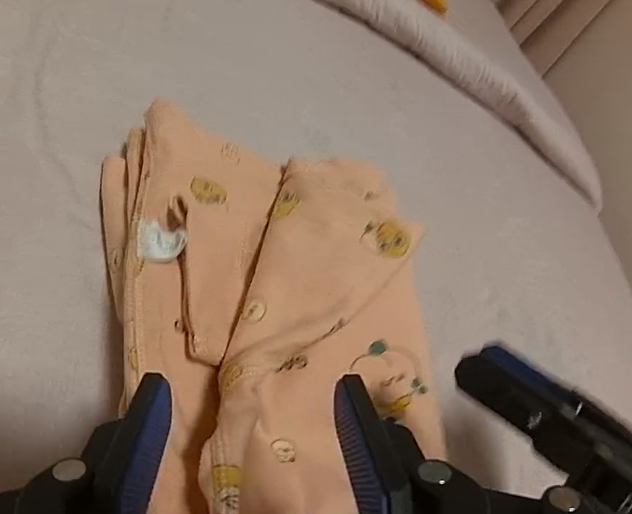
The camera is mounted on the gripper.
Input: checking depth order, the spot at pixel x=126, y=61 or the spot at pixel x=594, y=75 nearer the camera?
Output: The spot at pixel x=126, y=61
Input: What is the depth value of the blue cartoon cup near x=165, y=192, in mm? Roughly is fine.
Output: The camera can't see the blue cartoon cup from here.
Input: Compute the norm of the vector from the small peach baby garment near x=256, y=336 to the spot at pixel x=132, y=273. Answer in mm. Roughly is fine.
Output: Approx. 60mm
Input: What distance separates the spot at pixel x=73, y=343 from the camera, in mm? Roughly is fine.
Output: Approx. 162mm
